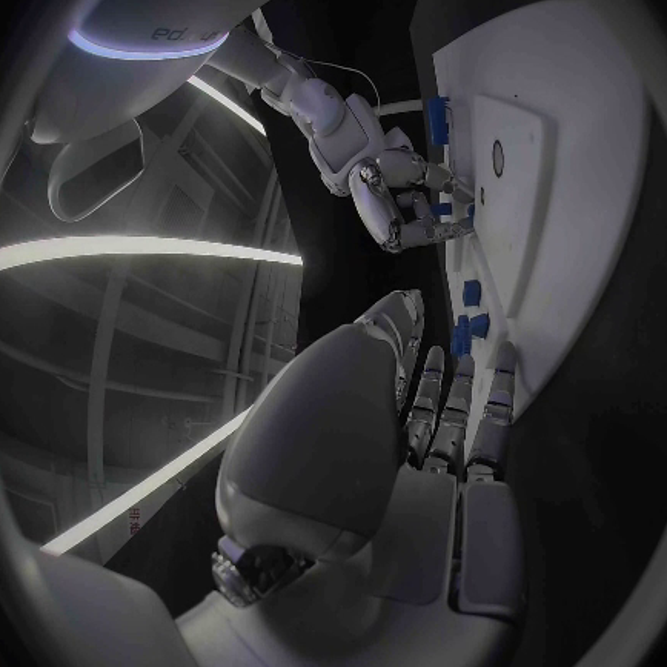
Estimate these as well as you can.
<question>Say whether the spot at pixel 226,274 sits closer to the lens than the spot at pixel 177,400 does.</question>
<answer>Nope</answer>
<question>The spot at pixel 226,274 to the spot at pixel 457,132, how far? Tell me briefly.</question>
<answer>Best guess: 3.05 m.</answer>
<question>The spot at pixel 212,349 is how far from the camera? Tell me briefly.</question>
<answer>It's roughly 2.50 m from the lens.</answer>
<question>Need depth of the spot at pixel 234,391 from the camera. Tell me briefly.</question>
<answer>Roughly 2.71 m.</answer>
<question>Checking: how far is the spot at pixel 238,209 from my camera right now? Tell me briefly.</question>
<answer>Estimated at 2.66 m.</answer>
